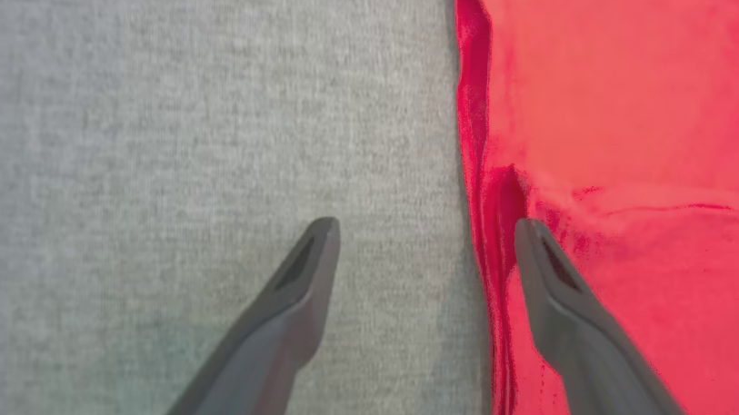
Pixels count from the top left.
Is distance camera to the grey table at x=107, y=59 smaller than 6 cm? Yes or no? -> no
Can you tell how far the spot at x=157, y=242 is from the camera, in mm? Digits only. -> 105
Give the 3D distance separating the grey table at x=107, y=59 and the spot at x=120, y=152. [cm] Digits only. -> 2.2
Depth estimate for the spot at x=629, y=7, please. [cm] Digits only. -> 14.4
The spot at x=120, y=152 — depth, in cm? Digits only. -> 10.6
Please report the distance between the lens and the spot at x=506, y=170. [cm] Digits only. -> 12.1
